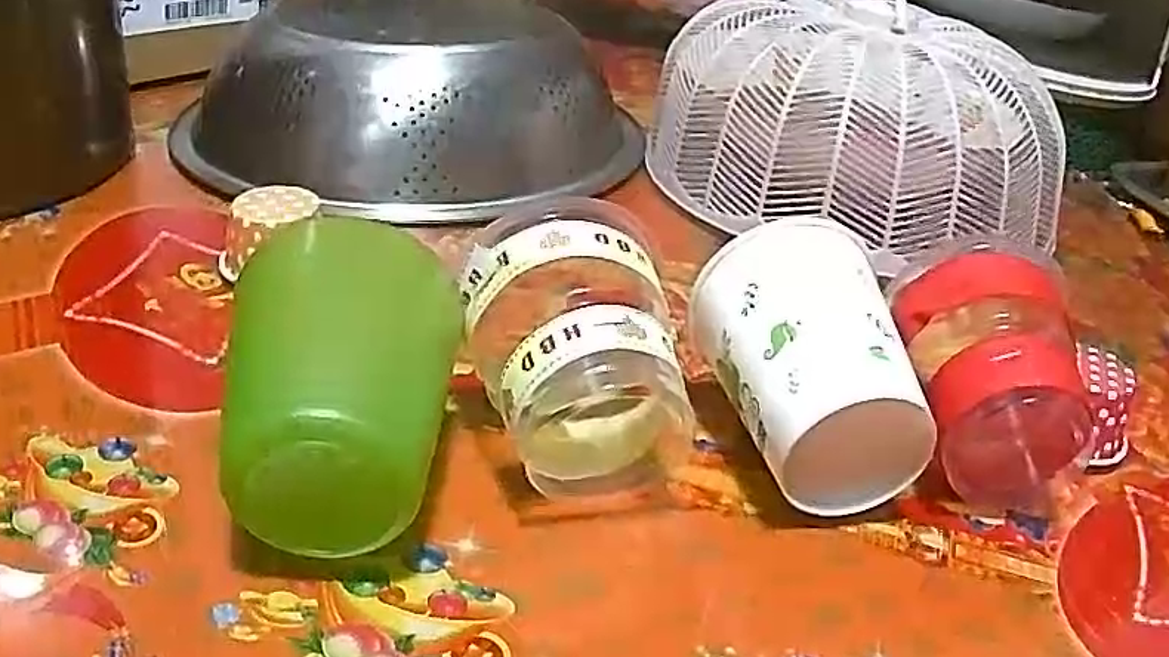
[INFO] the green cup at [348, 312] real width: 58 millimetres.
[INFO] proximity winner the red-wrapped jar vs the steel colander at [389, 98]: The red-wrapped jar.
[INFO] the red-wrapped jar at [981, 318] distance from the white paper cup at [792, 326]: 66 millimetres.
[INFO] the white paper cup at [792, 326] measured width: 53 millimetres.
